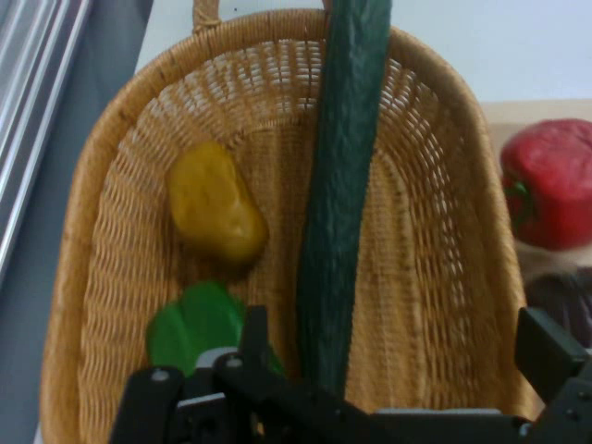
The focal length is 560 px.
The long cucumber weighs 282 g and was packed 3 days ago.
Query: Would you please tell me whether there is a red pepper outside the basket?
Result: Yes, there is a red pepper to the right of the basket.
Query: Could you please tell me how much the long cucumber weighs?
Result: The long cucumber weighs 282 g.
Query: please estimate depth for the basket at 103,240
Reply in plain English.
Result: In camera coordinates, the basket at 103,240 has a depth of 37.6 centimetres.
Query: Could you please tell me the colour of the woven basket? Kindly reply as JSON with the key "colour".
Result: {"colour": "tan"}
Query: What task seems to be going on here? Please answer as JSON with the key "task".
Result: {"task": "sorting vegetables into or out of a basket with a gripper"}
